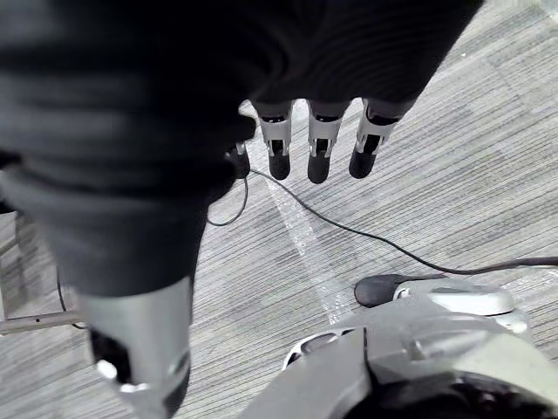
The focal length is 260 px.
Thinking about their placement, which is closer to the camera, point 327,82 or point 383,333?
point 327,82

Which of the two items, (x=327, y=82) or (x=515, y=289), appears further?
(x=515, y=289)

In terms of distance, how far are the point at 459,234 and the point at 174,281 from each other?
630mm

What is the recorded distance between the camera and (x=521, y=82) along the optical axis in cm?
54.7

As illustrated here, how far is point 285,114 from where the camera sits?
13.8 centimetres

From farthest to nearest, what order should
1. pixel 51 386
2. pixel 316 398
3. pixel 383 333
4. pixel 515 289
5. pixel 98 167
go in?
pixel 51 386 > pixel 515 289 > pixel 383 333 > pixel 316 398 > pixel 98 167

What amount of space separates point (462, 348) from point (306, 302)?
0.491 meters

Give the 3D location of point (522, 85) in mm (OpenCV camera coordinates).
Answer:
(530, -282, 546)

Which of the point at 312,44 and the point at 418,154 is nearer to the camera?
the point at 312,44

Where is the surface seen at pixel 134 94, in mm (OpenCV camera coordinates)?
(-22, -20, 43)

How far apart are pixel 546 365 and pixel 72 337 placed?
1.004m

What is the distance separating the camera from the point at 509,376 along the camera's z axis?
12.3 cm

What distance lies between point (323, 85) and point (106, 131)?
2.51 inches

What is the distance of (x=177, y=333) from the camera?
0.069 meters

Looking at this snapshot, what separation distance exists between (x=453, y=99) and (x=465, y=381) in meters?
0.644

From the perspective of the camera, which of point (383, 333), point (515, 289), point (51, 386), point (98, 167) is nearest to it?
point (98, 167)

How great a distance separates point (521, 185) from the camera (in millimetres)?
523

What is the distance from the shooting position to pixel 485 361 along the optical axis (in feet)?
0.432

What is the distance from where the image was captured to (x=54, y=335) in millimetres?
790

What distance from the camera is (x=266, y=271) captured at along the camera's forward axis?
2.153 ft

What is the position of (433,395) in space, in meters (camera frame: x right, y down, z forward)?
(0.072, 0.078, 0.116)

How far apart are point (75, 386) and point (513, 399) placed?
39.73 inches

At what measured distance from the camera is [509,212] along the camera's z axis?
1.716ft
